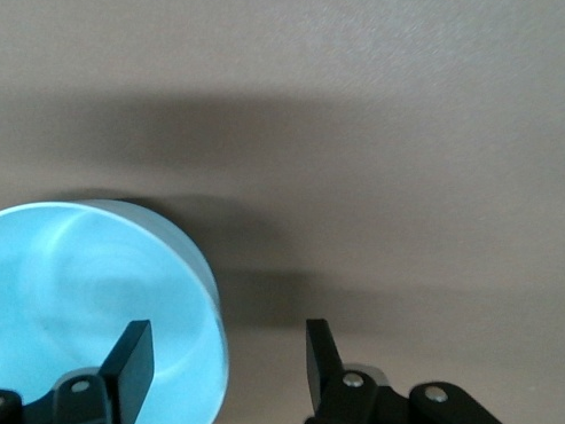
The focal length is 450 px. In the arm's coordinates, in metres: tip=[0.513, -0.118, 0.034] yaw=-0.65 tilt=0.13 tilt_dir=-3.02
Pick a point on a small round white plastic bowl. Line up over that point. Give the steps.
Small round white plastic bowl: pixel (38, 288)
Going straight down, the gripper lands at: (244, 292)
Gap right in the picture: about -0.090 m
Gap up in the picture: about 0.008 m
Picture right, in the arm's axes = (cos(yaw), sin(yaw)) = (cos(-0.65), sin(-0.65)) = (0.796, -0.605)
Picture up, in the arm's axes = (-sin(yaw), cos(yaw)) = (0.605, 0.796)
Move = gap right * picture right + gap up * picture up = -0.090 * (0.796, -0.605) + 0.008 * (0.605, 0.796) = (-0.067, 0.061) m
Goal = tip + move = (0.513, -0.118) + (-0.067, 0.061) = (0.446, -0.057) m
Length of the move = sqrt((-0.067)^2 + 0.061^2) = 0.091 m
Lined up before moving (within 0.02 m)? 0.091 >= 0.02, so no
